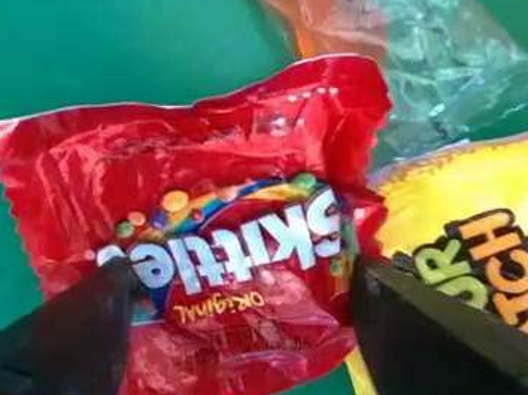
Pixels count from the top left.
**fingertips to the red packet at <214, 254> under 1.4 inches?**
yep

